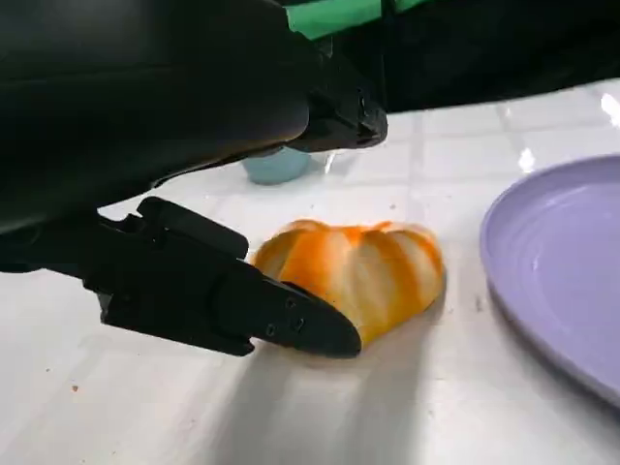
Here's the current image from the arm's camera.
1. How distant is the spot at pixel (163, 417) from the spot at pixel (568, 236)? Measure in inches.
9.3 in
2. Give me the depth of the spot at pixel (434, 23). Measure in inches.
25.5 in
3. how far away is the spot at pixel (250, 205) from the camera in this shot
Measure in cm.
34.4 cm
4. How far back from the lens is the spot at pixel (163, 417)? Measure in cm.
18.2 cm
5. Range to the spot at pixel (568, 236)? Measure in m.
0.215 m
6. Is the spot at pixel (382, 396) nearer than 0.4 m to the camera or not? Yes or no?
yes
